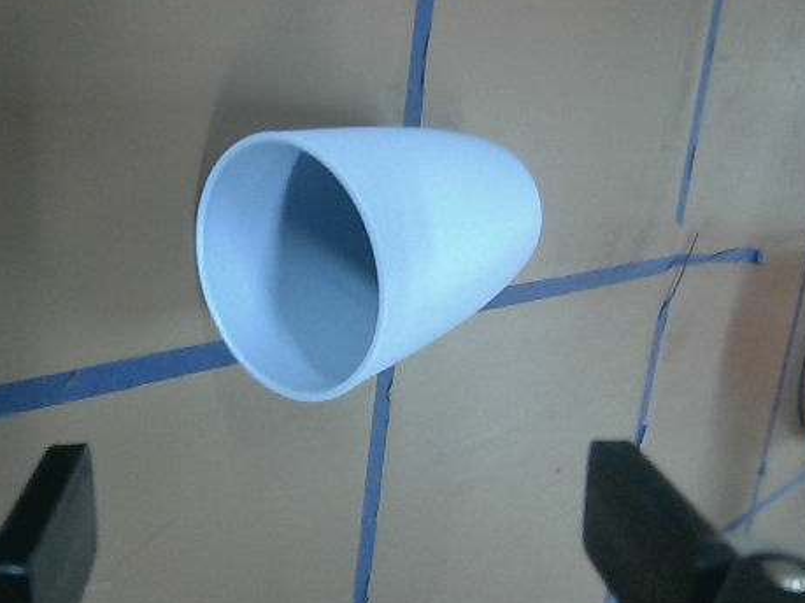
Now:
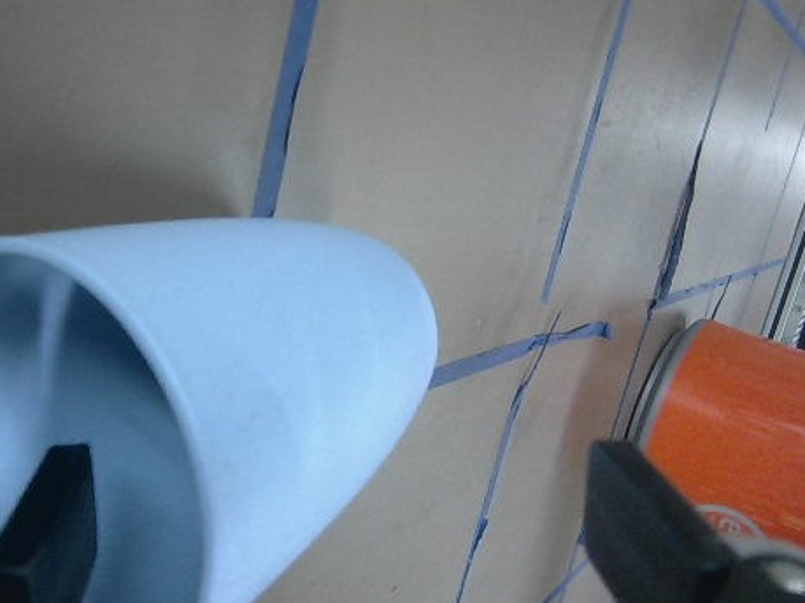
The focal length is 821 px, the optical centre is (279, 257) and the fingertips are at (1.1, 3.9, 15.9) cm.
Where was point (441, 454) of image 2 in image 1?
[588, 354]
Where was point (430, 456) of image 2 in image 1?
[578, 354]
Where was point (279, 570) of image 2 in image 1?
[428, 330]
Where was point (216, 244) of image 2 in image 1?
[385, 139]
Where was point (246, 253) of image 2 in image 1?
[405, 145]
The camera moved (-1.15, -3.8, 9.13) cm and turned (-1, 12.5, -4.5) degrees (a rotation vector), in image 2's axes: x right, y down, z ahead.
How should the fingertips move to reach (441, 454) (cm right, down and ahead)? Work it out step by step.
Match in image 1: (588, 354)
Lens distortion: small
Corrected for the turn = (588, 354) rotated by (1, -12.5, 4.5) degrees = (389, 350)
Shift in y = 350 − 454 = -104 px
Pixels from centre = 350 − 257 = 93 px
Depth = (focal length × move down − pixels from centre × move ahead) ÷ shift = (821 × (-3.8) − 93 × 9.13) ÷ (-104) = (-3119.8 − 849.09) ÷ (-104) = -3968.89 ÷ (-104) = 38.2 cm
Right of the camera = (x − centre x) × depth ÷ focal length = (441 − 279) × 38.2 ÷ 821 = 7.5 cm
Down from the camera = (y − centre y) × depth ÷ focal length = (454 − 257) × 38.2 ÷ 821 = 9.2 cm
From the fingertips = (right, down, depth) − fingertips = (7.5, 9.2, 38.2) − (1.1, 3.9, 15.9) = (6.4, 5.3, 22.3) cm
Between the fingers? no
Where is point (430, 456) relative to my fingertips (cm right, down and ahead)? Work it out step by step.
Match in image 1: (578, 354)
Lens distortion: small
Corrected for the turn = (578, 354) rotated by (1, -12.5, 4.5) degrees = (380, 350)
Shift in y = 350 − 456 = -106 px
Pixels from centre = 350 − 257 = 93 px
Depth = (focal length × move down − pixels from centre × move ahead) ÷ shift = (821 × (-3.8) − 93 × 9.13) ÷ (-106) = (-3119.8 − 849.09) ÷ (-106) = -3968.89 ÷ (-106) = 37.4 cm
Right of the camera = (x − centre x) × depth ÷ focal length = (430 − 279) × 37.4 ÷ 821 = 6.9 cm
Down from the camera = (y − centre y) × depth ÷ focal length = (456 − 257) × 37.4 ÷ 821 = 9.1 cm
From the fingertips = (right, down, depth) − fingertips = (6.9, 9.1, 37.4) − (1.1, 3.9, 15.9) = (5.8, 5.2, 21.5) cm
Between the fingers? no
